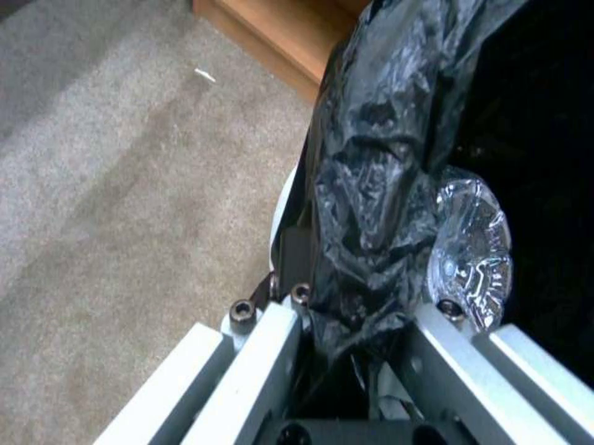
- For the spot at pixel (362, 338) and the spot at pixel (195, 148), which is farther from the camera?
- the spot at pixel (195, 148)
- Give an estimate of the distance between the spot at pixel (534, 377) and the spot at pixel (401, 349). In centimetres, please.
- ~3.2 centimetres
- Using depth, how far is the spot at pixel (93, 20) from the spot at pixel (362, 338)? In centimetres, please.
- ~78.7 centimetres
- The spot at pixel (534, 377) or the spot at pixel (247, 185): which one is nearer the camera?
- the spot at pixel (534, 377)
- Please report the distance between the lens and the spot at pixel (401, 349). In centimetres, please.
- ~9.2 centimetres
